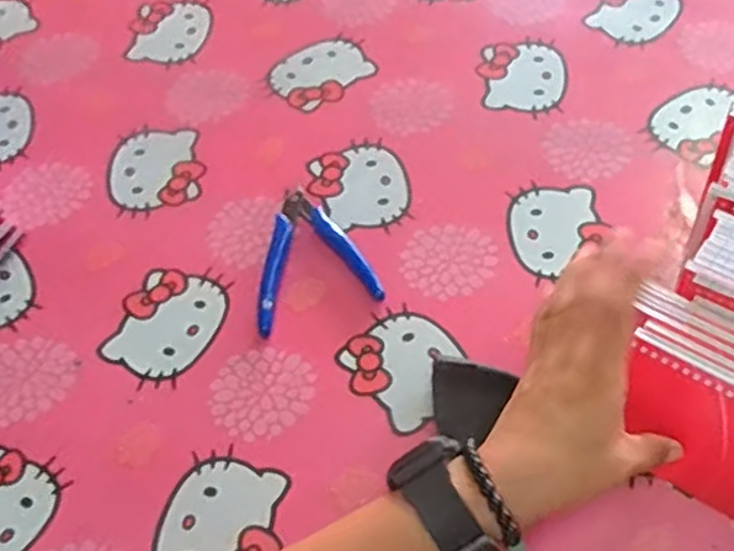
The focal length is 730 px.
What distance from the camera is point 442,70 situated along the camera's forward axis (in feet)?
2.030

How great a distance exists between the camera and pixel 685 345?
1.231 ft

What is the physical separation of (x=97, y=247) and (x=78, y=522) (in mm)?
201

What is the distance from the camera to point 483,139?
0.571 m

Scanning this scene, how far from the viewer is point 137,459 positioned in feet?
1.595

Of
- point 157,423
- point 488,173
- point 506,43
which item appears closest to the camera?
point 157,423

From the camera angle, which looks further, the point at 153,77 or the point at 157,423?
the point at 153,77

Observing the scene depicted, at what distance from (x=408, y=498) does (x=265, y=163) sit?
0.326 meters

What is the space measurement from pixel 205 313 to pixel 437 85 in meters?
0.260

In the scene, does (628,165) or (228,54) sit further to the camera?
(228,54)

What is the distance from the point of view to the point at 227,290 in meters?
0.541

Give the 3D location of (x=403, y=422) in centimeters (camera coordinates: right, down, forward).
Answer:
(2.5, 9.2, 45.9)

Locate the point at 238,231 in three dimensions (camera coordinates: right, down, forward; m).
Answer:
(-0.088, -0.031, 0.567)

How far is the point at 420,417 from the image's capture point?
45.8 centimetres

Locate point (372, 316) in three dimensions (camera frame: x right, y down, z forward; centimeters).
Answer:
(0.7, 2.8, 50.3)

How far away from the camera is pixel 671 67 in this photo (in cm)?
57.3

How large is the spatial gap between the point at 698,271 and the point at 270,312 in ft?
0.915

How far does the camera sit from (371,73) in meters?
0.634

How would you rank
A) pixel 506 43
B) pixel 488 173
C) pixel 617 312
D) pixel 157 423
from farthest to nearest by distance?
1. pixel 506 43
2. pixel 488 173
3. pixel 157 423
4. pixel 617 312

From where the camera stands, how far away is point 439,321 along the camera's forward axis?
1.627 ft

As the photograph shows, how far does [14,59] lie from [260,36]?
0.219 m

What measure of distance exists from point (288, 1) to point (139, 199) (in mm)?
237

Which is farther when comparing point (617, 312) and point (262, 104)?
point (262, 104)
